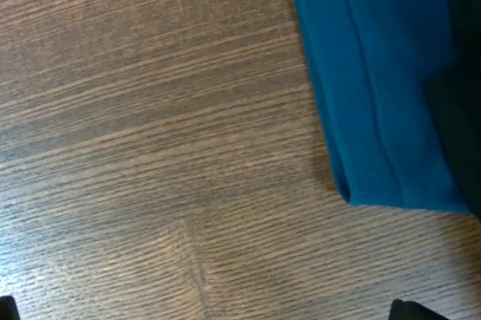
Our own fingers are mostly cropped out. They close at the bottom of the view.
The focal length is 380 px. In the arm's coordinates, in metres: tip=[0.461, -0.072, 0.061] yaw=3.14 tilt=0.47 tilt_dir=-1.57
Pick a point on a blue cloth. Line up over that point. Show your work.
Blue cloth: pixel (372, 7)
Spot straight below the gripper: (212, 264)
Offset right in the picture ~ 0.065 m
Offset up in the picture ~ 0.108 m
Picture right, in the arm's axes = (cos(yaw), sin(yaw)) = (cos(3.14), sin(3.14)) = (-1.000, 0.002)
Picture up, in the arm's axes = (-sin(yaw), cos(yaw)) = (-0.002, -1.000)
Move = offset right * picture right + offset up * picture up = 0.065 * (-1.000, 0.002) + 0.108 * (-0.002, -1.000) = (-0.065, -0.108) m
New position = tip + move = (0.461, -0.072) + (-0.065, -0.108) = (0.396, -0.180) m
Distance to move = sqrt((-0.065)**2 + (-0.108)**2) = 0.126 m
Lined up already (within 0.02 m)? 0.126 >= 0.02, so no
